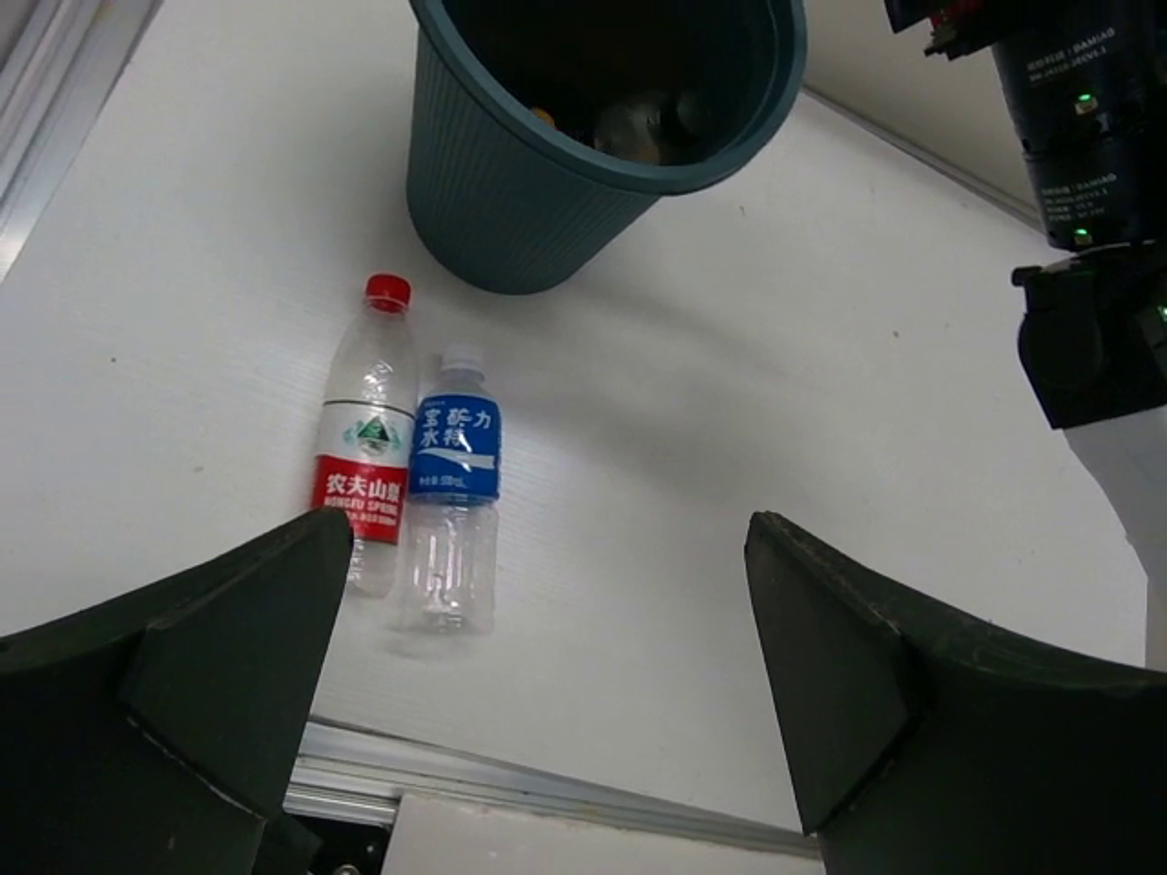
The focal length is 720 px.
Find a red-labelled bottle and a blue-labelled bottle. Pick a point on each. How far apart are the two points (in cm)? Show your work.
Red-labelled bottle: pixel (371, 396), depth ≈ 47.7 cm
Blue-labelled bottle: pixel (456, 460), depth ≈ 48.6 cm
Gap across the image ≈ 7.0 cm
Depth gap = 48.6 − 47.7 = 0.9 cm
Total distance = √(gap across the image² + depth gap²) = √(7.0² + 0.9²) = 7.1 cm
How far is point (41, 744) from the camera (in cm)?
6.5
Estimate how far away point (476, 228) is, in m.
0.485
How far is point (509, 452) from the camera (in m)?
0.566
